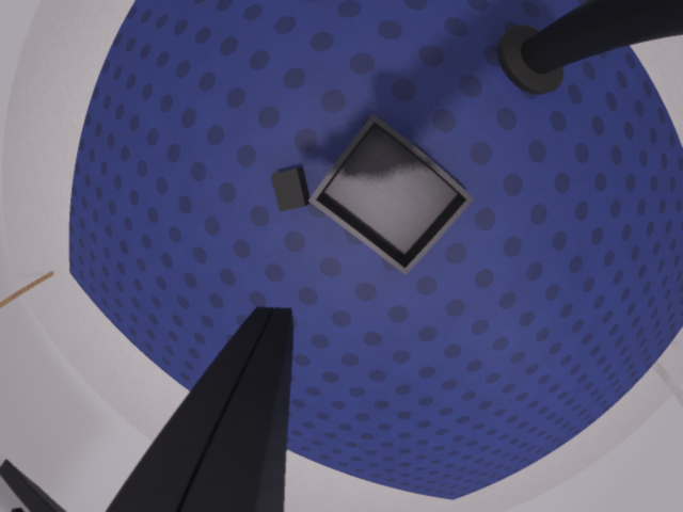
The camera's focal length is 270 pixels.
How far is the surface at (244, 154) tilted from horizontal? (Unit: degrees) Roughly 0 degrees.
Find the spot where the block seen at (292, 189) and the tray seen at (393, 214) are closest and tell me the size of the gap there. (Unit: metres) Roughly 0.009 meters.
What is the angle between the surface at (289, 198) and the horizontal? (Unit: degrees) Roughly 0 degrees.
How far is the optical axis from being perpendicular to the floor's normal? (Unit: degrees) Roughly 67 degrees.
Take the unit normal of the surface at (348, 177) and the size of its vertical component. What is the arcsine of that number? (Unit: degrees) Roughly 90 degrees.
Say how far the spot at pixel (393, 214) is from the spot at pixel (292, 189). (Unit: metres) Roughly 0.117 meters.
